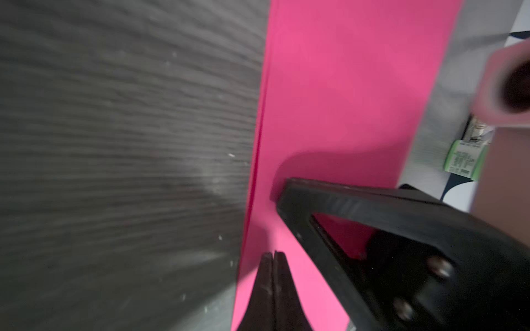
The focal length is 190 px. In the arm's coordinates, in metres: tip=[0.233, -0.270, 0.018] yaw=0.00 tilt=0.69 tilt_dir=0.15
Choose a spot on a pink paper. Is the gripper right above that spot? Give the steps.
Pink paper: pixel (354, 55)
Where the gripper would land: (265, 260)
Error right in the picture ~ 0.041 m
Error up in the picture ~ 0.091 m
Picture right, in the arm's axes = (cos(yaw), sin(yaw)) = (cos(0.00), sin(0.00)) = (1.000, 0.000)
Picture up, in the arm's axes = (-sin(yaw), cos(yaw)) = (0.000, 1.000)
Move = error right * picture right + error up * picture up = 0.041 * (1.000, 0.000) + 0.091 * (0.000, 1.000) = (0.041, 0.091) m
New position = tip + move = (0.233, -0.270) + (0.041, 0.091) = (0.274, -0.179) m
Distance to move = sqrt(0.041**2 + 0.091**2) = 0.100 m
Lined up (within 0.02 m)? 0.100 >= 0.02, so no
